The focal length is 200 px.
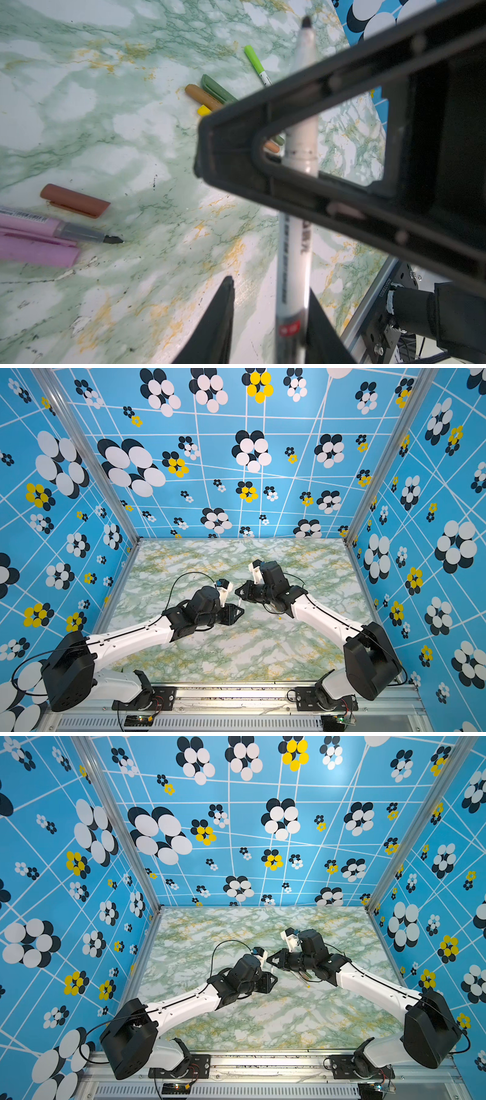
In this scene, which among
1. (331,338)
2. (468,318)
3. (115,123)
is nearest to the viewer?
(331,338)

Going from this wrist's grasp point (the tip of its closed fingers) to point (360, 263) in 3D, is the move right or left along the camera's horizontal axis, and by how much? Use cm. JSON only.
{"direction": "right", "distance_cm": 19.3}

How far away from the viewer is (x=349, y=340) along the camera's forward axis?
0.295 meters

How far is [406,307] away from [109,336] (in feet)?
1.325

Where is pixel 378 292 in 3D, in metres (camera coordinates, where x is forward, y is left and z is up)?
(0.345, -0.236, -0.180)

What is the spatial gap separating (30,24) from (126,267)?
212 millimetres

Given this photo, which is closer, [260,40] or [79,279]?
[79,279]

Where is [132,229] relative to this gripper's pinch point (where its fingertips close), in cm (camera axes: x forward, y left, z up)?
(10.0, 10.6, 0.6)

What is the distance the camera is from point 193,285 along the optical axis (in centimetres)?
21.2

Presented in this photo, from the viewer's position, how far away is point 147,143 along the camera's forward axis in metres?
0.215

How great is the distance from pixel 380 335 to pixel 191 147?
38.8 centimetres

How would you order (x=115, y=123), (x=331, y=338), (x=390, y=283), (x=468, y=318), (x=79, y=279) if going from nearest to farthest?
(x=331, y=338) < (x=79, y=279) < (x=115, y=123) < (x=468, y=318) < (x=390, y=283)

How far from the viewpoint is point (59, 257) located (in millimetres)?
165

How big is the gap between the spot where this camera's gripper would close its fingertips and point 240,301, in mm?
154

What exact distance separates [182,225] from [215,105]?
0.136 meters

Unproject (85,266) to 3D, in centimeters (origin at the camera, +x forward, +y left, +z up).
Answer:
(17.9, 12.2, -6.1)

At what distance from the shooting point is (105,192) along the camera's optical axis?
0.631 feet

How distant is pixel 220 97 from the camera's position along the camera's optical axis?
254mm

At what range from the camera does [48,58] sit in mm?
189

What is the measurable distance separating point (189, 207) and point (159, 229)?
3.4 centimetres

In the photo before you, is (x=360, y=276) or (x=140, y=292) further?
(x=360, y=276)

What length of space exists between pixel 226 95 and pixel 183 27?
0.325 ft

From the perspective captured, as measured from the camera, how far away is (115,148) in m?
0.201

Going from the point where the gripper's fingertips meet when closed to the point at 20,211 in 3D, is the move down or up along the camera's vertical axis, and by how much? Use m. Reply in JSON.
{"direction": "up", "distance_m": 0.026}

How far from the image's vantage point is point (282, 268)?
0.063 metres

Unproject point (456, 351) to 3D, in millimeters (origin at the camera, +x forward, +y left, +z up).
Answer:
(253, -279, -209)

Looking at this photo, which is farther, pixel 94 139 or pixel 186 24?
pixel 186 24
